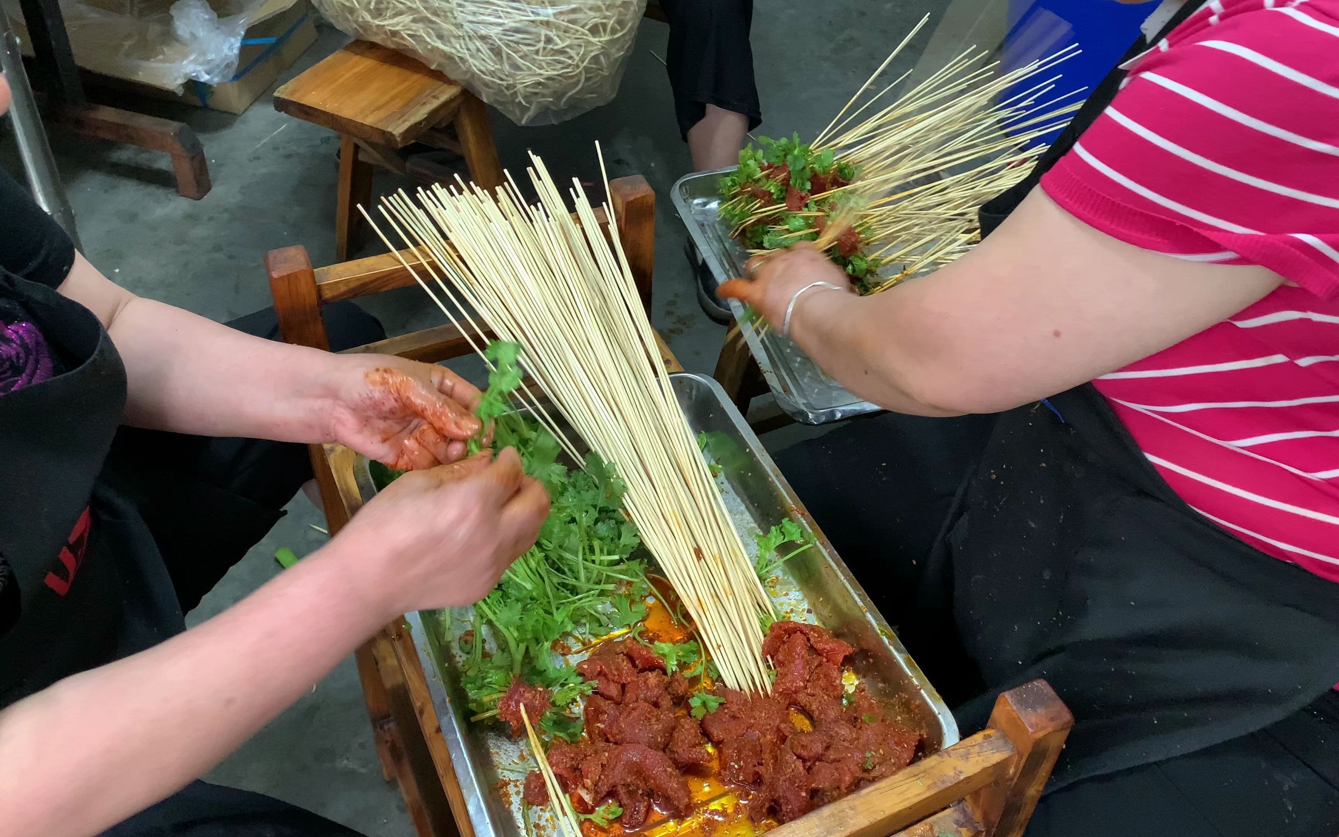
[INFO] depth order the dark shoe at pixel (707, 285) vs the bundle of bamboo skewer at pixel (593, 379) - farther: the dark shoe
